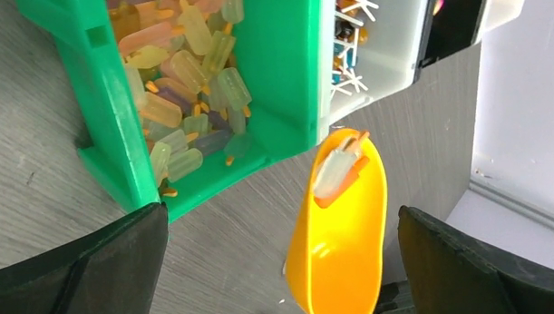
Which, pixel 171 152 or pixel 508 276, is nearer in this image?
pixel 508 276

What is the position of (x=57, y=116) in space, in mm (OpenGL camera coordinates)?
(-118, 22, -213)

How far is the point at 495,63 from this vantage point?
0.682 meters

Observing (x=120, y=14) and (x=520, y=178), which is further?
(x=520, y=178)

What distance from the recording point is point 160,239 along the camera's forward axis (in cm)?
14.1

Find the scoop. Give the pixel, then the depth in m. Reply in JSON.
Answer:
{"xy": [339, 248], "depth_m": 0.235}

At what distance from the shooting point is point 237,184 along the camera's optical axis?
344 mm

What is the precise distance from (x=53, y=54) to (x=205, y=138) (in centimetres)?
10.2

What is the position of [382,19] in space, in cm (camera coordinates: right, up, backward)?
(8.3, 10.8, -30.6)

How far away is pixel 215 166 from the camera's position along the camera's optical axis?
27.0 cm

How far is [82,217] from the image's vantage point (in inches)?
9.83

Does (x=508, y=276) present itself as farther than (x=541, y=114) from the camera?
No

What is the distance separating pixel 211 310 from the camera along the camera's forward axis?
398 millimetres

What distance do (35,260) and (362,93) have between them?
0.303 meters

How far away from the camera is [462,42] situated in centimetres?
39.1

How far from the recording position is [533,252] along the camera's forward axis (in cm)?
91.8

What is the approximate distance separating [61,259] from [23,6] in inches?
5.34

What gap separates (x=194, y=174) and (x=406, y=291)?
540 millimetres
